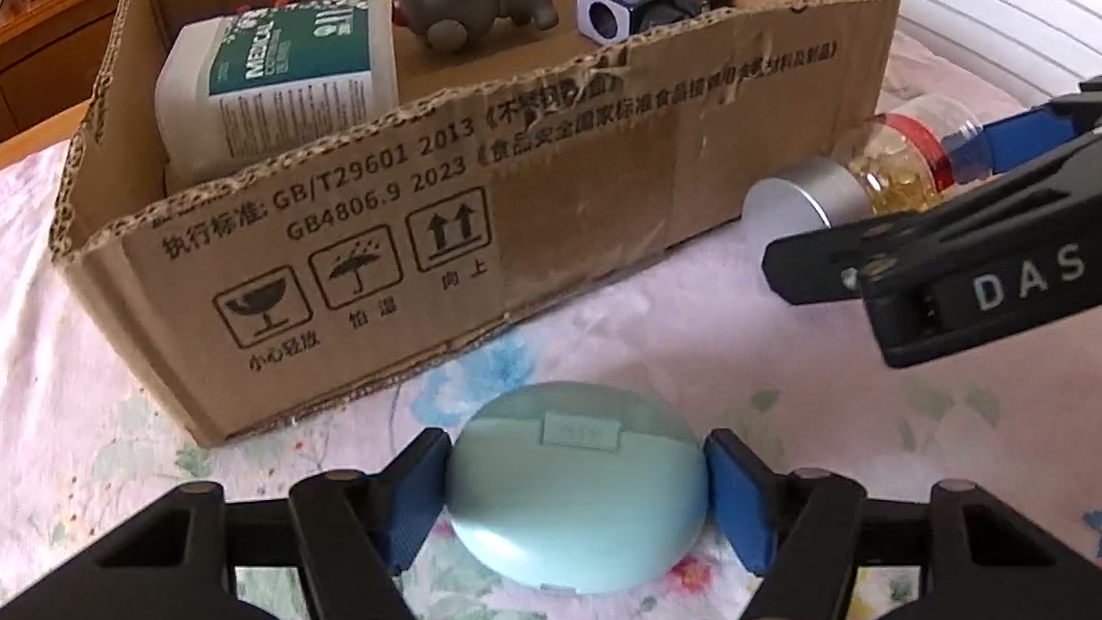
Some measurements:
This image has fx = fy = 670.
Can I get the width of the round pale blue case in centimetres? The real width of the round pale blue case is roughly 5.5 cm.
closest to cam between the bottle and the round pale blue case? In this photo, of the bottle and the round pale blue case, the one closer to the camera is the round pale blue case.
What's the distance from my viewpoint to the cardboard box in centimetres? Along the camera's viewing axis, the cardboard box is 16.7 cm out.
